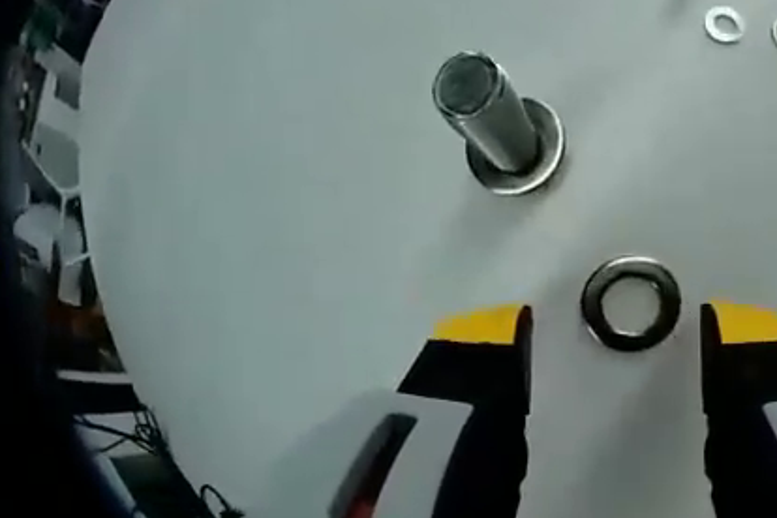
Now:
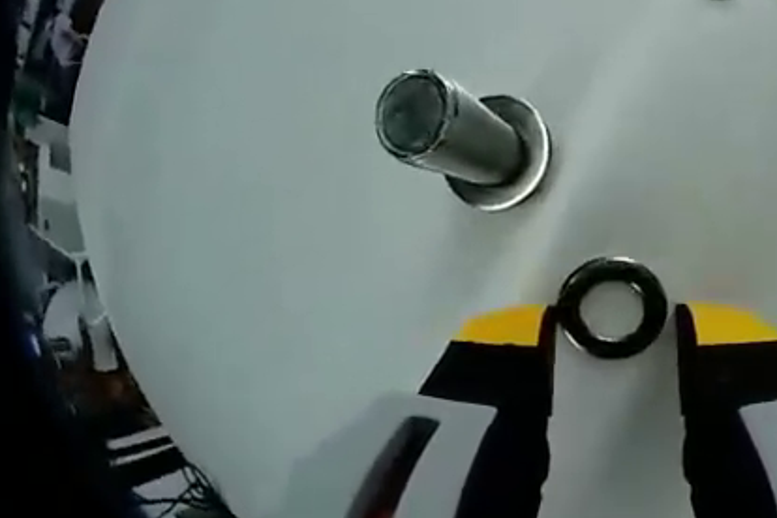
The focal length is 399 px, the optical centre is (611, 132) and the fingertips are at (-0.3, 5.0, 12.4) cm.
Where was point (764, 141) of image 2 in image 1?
[754, 171]
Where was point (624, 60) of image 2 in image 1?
[636, 87]
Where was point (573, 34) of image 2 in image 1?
[594, 58]
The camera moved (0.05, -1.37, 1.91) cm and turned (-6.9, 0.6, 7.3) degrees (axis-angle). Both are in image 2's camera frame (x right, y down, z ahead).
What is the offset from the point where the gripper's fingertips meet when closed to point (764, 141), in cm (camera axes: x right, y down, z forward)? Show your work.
In image 1: (754, 171)
Lens distortion: small
Corrected for the turn = (754, 171) rotated by (6.9, -0.6, -7.3) degrees = (750, 105)
Parallax in y = 105 - 141 = -36 px
Pixels from centre = 105 - 132 = -27 px
Depth = (focal length * move down - pixels from centre * move ahead) / parallax = (399 * (-1.37) - (-27) * 1.91) / (-36) = (-546.63 - (-51.57)) / (-36) = -495.06 / (-36) = 13.8 cm
Right of the camera: about 5.6 cm
Down from the camera: about 0.4 cm
From the fingertips = (right, down, depth) - fingertips = (5.6, 0.4, 13.8) - (-0.3, 5.0, 12.4) = (5.9, -4.6, 1.4) cm
Is that point where the fingertips would close? no
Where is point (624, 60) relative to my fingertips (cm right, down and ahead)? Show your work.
In image 1: (636, 87)
Lens distortion: small
Corrected for the turn = (636, 87) rotated by (6.9, -0.6, -7.3) degrees = (623, 35)
Parallax in y = 35 - 60 = -25 px
Pixels from centre = 35 - 132 = -97 px
Depth = (focal length * move down - pixels from centre * move ahead) / parallax = (399 * (-1.37) - (-97) * 1.91) / (-25) = (-546.63 - (-185.27)) / (-25) = -361.36 / (-25) = 14.5 cm
Right of the camera = (x - centre x) * depth / focal length = (624 - 611) * 14.5 / 399 = 0.5 cm
Down from the camera = (y - centre y) * depth / focal length = (60 - 132) * 14.5 / 399 = -2.6 cm
From the fingertips = (right, down, depth) - fingertips = (0.5, -2.6, 14.5) - (-0.3, 5.0, 12.4) = (0.8, -7.6, 2.1) cm
Is that point where the fingertips would close? no
